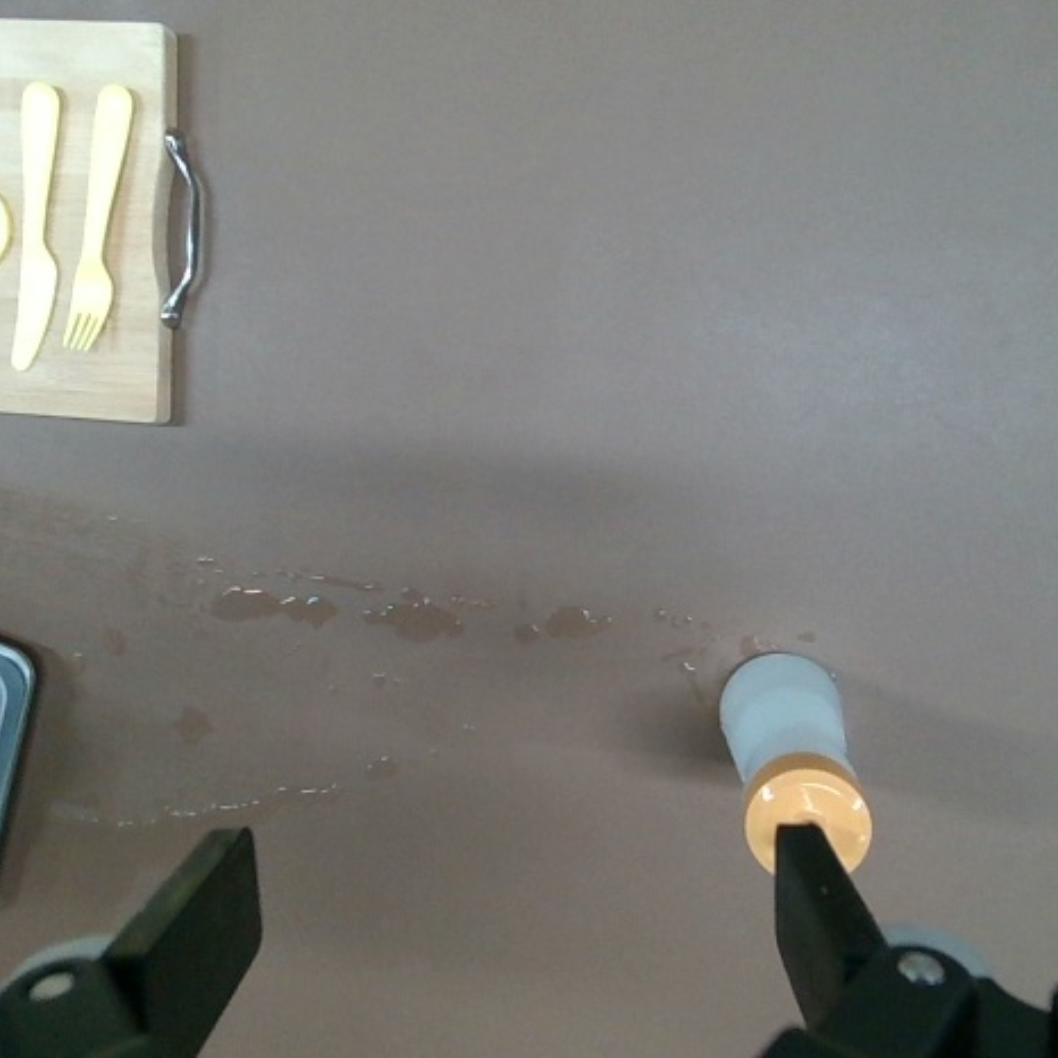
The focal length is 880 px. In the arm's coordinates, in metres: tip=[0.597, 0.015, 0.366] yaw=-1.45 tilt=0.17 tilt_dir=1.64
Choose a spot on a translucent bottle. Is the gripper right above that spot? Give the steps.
Translucent bottle: pixel (782, 716)
Where the gripper would land: (659, 550)
Offset right in the image ≈ 0.068 m
Offset up in the image ≈ -0.071 m
Image right, in the arm's axes = (cos(yaw), sin(yaw)) = (cos(-1.45), sin(-1.45)) = (0.121, -0.993)
Image up, in the arm's axes = (-sin(yaw), cos(yaw)) = (0.993, 0.121)
Move = offset right * image right + offset up * image up = 0.068 * (0.121, -0.993) + (-0.071) * (0.993, 0.121) = (-0.062, -0.076) m
Target = tip + move = (0.597, 0.015) + (-0.062, -0.076) = (0.535, -0.061) m
Distance to move = sqrt((-0.062)^2 + (-0.076)^2) = 0.098 m
Lined up (within 0.02 m)? 0.098 >= 0.02, so no
